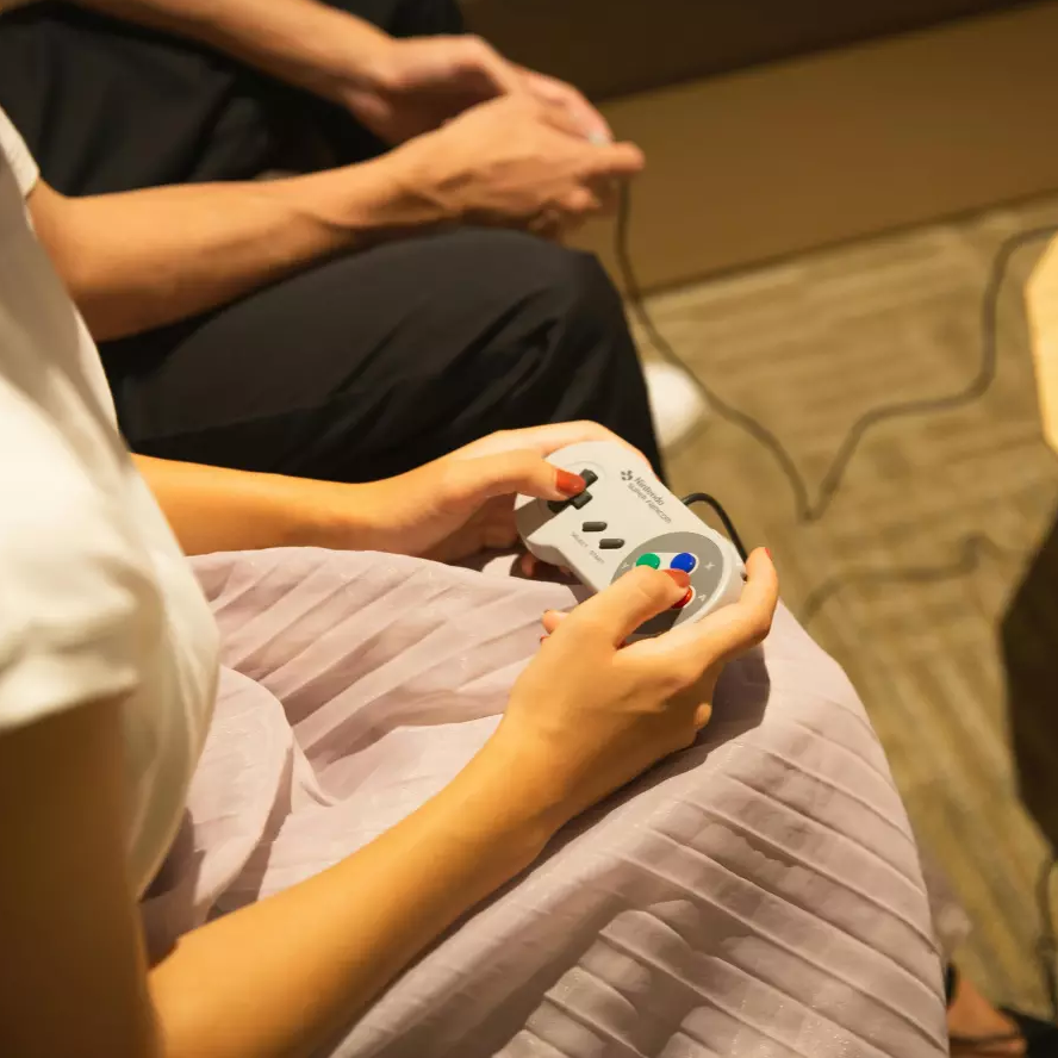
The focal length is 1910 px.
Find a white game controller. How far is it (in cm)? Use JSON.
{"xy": [630, 531], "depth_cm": 99.0}
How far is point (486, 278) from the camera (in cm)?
115.2
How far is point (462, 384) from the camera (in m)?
1.137
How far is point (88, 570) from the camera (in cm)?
69.8
